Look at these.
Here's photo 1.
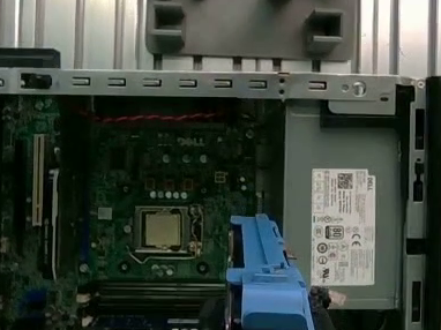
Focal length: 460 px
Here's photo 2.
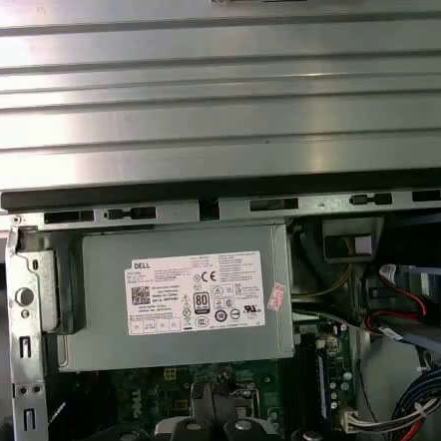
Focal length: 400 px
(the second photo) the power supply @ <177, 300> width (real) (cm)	7.8
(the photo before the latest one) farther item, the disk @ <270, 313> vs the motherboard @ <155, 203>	motherboard
